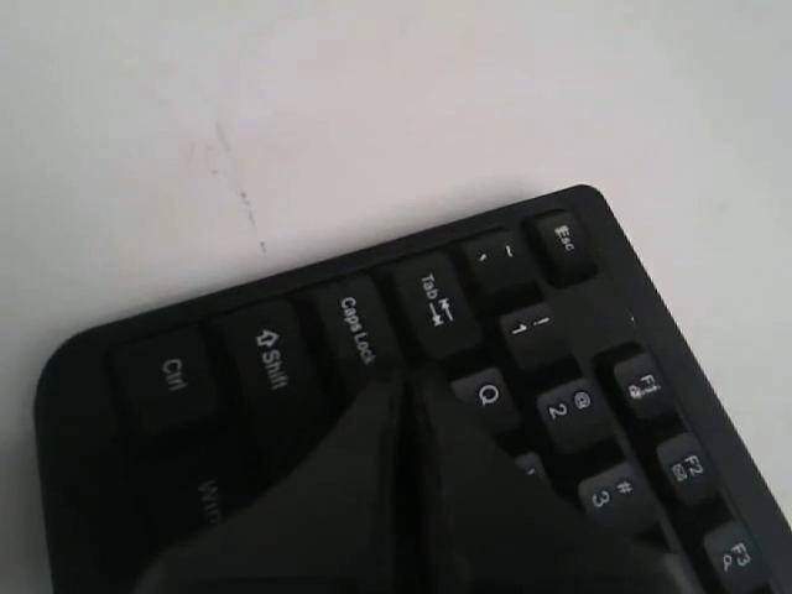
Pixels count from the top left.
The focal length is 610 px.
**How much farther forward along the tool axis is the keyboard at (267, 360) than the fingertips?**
about 0.9 centimetres

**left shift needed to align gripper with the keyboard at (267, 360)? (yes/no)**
yes

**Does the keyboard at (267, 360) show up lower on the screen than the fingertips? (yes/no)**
no

